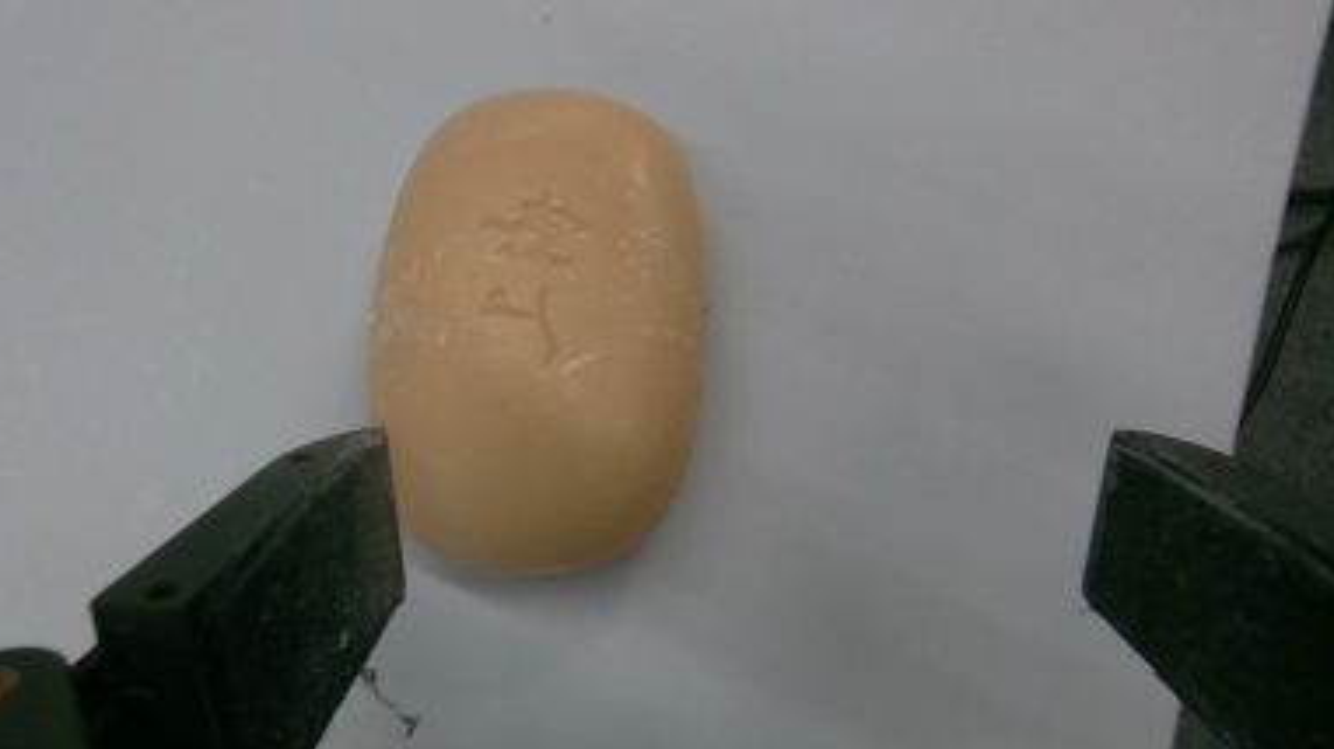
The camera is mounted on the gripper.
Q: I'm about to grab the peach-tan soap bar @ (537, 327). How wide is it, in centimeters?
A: 5.4 cm
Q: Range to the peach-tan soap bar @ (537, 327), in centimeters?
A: 11.9 cm
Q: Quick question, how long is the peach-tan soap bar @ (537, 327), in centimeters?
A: 8.4 cm
